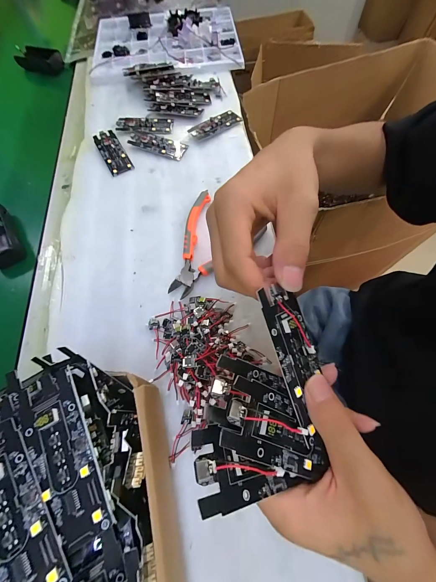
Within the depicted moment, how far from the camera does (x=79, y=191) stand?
38.1 cm

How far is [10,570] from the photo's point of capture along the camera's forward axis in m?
0.127

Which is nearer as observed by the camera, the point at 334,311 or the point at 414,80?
the point at 334,311

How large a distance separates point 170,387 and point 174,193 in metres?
0.284

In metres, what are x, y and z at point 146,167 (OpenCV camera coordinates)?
(-0.120, -0.207, 0.403)

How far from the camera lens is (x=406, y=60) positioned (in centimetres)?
63.9

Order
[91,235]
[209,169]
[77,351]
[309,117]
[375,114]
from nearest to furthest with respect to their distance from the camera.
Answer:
[77,351]
[91,235]
[209,169]
[309,117]
[375,114]

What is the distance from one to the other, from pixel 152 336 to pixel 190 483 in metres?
0.152

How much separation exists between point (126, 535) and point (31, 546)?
53mm

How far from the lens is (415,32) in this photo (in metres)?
1.489

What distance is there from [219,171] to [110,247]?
0.210 metres

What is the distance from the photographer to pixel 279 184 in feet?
0.544

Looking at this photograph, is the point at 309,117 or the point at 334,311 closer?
the point at 334,311

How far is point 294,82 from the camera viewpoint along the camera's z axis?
1.994 feet

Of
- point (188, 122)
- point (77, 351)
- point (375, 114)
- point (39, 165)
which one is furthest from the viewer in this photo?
point (39, 165)

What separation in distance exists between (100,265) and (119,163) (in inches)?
7.69

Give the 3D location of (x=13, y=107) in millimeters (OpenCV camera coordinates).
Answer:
(-699, -626, 823)

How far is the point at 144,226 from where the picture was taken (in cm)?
35.2

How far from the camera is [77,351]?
0.904 feet

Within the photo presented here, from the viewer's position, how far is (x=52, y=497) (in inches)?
5.65

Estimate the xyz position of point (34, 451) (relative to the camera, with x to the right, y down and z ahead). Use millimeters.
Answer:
(-118, 103, 155)

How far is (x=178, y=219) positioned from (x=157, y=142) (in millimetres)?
170

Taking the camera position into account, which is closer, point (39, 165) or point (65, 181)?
point (65, 181)
